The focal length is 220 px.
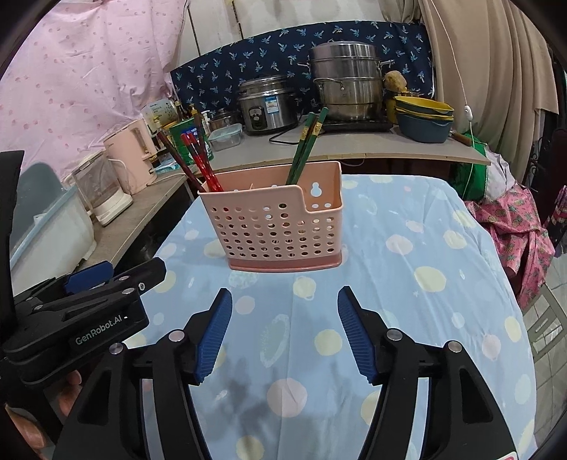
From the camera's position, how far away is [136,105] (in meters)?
0.780

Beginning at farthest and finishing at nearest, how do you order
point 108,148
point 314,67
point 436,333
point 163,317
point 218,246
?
1. point 314,67
2. point 108,148
3. point 218,246
4. point 163,317
5. point 436,333

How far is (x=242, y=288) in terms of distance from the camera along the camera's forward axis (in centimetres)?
32.4

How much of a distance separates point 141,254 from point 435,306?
2.502 ft

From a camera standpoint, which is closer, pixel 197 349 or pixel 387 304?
pixel 197 349

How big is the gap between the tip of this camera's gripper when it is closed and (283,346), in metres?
0.153

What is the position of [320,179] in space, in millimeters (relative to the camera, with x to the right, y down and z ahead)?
(49, -82, 297)

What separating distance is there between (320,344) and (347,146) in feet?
1.965

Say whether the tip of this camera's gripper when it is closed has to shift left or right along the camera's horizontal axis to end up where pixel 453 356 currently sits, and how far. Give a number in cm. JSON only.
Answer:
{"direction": "right", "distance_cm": 6.2}

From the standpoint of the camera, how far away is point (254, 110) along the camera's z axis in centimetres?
79.9

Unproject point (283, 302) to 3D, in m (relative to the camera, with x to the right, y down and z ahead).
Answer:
(-0.002, 0.089, 0.295)

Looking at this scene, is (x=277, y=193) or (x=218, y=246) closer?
(x=277, y=193)

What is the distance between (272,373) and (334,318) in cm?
10.4

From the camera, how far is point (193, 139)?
0.921 feet

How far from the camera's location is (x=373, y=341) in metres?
0.073

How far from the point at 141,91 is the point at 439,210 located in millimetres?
1335

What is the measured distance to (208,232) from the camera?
0.436m

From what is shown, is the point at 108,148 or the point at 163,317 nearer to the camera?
the point at 163,317

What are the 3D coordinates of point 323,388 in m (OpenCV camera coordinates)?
(0.043, 0.168, 0.200)

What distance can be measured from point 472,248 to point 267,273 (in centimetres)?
37.2

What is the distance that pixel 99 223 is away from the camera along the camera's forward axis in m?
0.502

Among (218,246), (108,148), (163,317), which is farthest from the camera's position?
(108,148)

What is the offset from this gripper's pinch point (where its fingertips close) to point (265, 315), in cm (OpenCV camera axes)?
(-2.7, 6.9, 15.6)

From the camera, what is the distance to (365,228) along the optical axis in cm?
37.7

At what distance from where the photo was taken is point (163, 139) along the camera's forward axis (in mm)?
221

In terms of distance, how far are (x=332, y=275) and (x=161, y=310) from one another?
0.930ft

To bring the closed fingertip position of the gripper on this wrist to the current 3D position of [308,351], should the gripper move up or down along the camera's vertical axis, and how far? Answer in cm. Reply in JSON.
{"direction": "down", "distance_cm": 10.0}
